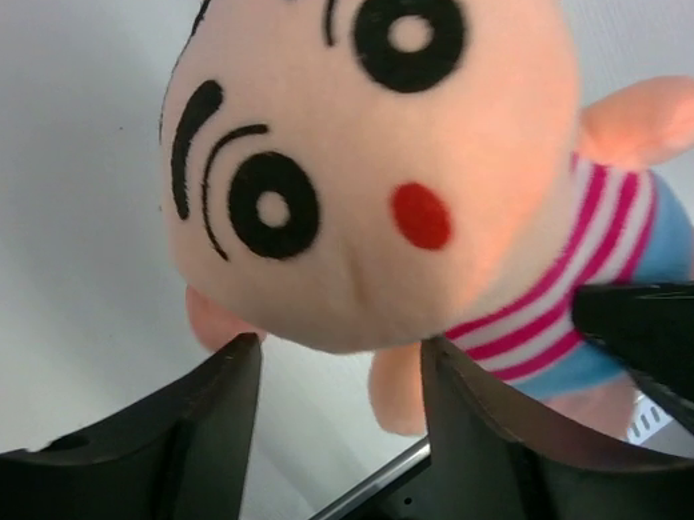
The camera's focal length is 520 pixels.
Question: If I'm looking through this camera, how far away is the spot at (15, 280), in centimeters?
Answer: Approximately 30.9 centimeters.

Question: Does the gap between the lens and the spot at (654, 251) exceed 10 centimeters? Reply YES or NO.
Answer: YES.

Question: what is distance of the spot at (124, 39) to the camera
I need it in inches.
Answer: Approximately 11.8 inches.

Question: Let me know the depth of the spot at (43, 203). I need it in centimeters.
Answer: Approximately 30.5 centimeters.

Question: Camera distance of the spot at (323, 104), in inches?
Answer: Approximately 4.1 inches.

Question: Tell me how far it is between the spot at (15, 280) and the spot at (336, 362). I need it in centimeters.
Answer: Approximately 21.2 centimeters.

